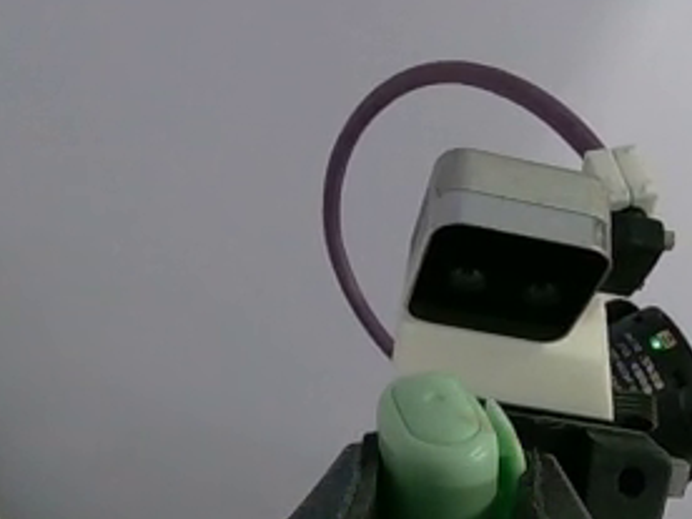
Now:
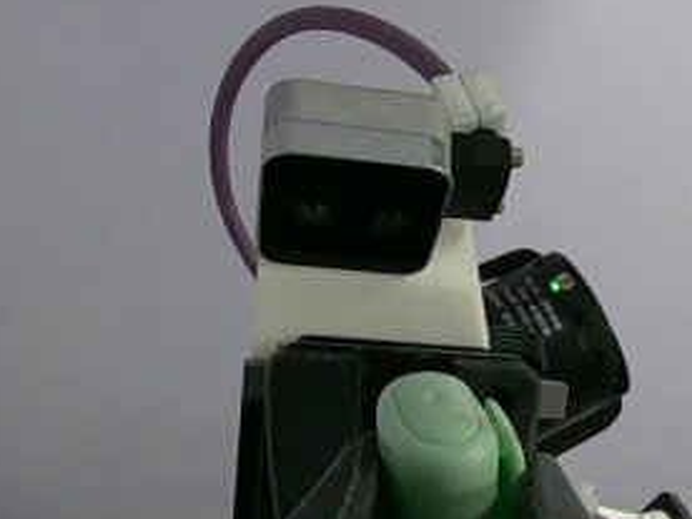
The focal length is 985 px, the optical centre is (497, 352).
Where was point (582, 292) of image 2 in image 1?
[683, 350]
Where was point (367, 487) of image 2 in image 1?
on the gripper
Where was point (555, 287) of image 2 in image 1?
[656, 344]
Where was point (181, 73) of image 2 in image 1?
[253, 87]
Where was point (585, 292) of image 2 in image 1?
[686, 351]
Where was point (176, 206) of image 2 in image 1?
[238, 217]
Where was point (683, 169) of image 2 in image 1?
out of view
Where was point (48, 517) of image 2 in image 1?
[88, 515]
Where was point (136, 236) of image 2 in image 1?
[196, 244]
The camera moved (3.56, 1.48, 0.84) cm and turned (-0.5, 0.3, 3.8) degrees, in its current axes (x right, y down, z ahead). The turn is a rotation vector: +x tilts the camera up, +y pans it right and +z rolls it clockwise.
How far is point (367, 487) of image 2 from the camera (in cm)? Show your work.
Match in image 1: it moves with the camera, so can't triangulate
Depth ≈ 12.5 cm
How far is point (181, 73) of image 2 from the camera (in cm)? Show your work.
Match in image 1: (253, 87)
Lens distortion: small
Corrected for the turn = (253, 87) rotated by (0.5, -0.3, -3.8) degrees = (230, 94)
Parallax in x = 230 - 181 = 49 px
Pixels from centre = 230 - 497 = -267 px
Depth = (focal length * move right - pixels from centre * move ahead) / parallax = (985 * 3.56 - (-267) * 0.84) / 49 = (3506.6 - (-224.28)) / 49 = 3730.88 / 49 = 76.1 cm
